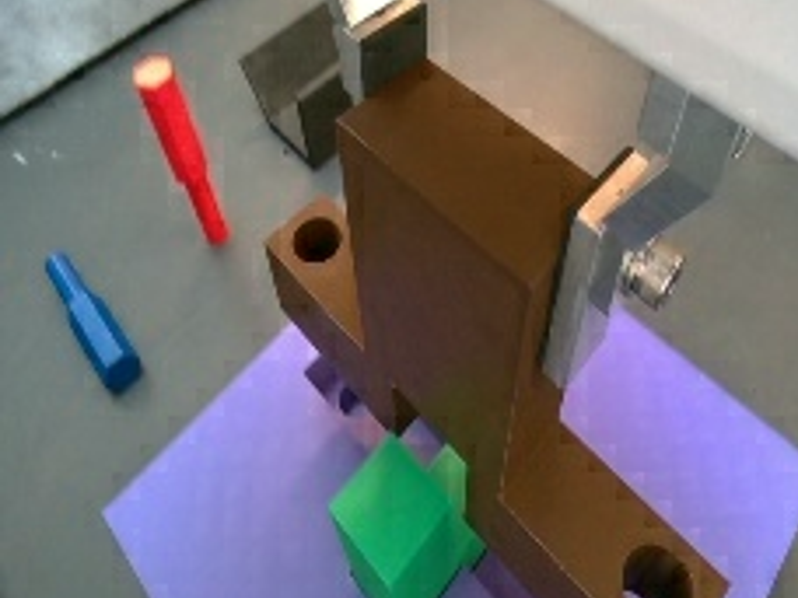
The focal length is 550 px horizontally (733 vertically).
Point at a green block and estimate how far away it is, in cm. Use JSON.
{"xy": [397, 526], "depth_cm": 18.0}
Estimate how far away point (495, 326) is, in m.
0.130
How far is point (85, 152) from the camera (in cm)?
43.9
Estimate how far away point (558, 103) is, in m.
0.442
